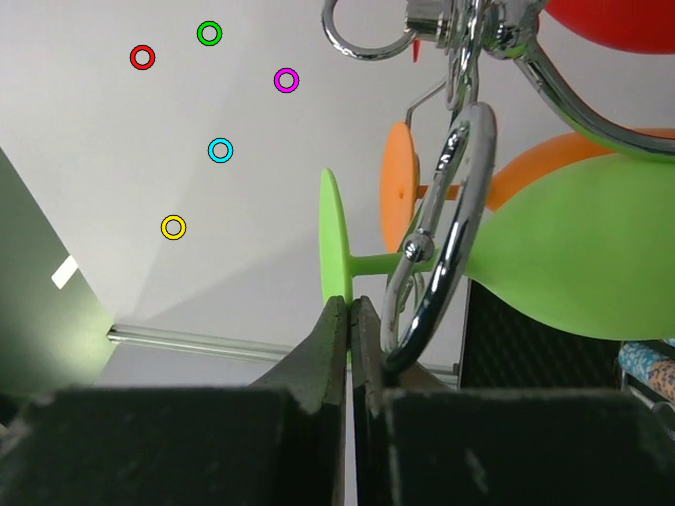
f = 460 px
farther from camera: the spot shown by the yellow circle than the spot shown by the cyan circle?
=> Yes
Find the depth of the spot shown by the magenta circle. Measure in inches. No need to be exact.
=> 21
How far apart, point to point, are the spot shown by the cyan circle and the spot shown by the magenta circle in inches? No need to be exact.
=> 6
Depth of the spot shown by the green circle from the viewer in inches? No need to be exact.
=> 20
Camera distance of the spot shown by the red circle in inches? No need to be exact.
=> 21
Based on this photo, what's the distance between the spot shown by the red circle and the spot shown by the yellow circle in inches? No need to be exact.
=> 11
